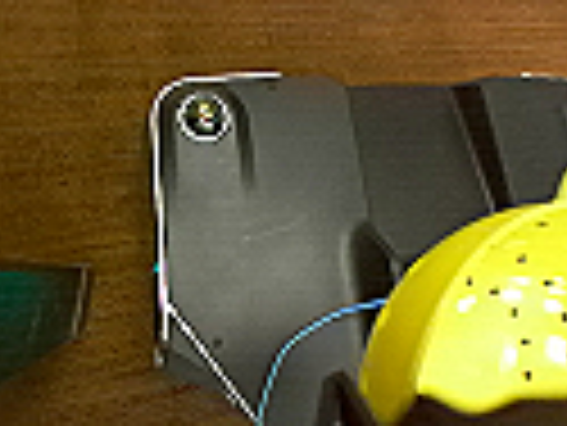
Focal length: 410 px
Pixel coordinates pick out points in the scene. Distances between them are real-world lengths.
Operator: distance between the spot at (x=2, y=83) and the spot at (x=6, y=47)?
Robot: 2.6 inches.
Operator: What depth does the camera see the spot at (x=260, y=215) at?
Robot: 17.2 inches.
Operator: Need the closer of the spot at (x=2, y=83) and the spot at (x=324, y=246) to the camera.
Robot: The spot at (x=324, y=246).
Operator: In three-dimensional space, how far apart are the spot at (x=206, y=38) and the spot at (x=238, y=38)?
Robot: 2.3 inches.
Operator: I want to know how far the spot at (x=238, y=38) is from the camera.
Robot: 29.1 inches.
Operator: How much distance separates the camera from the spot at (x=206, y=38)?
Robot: 29.2 inches.
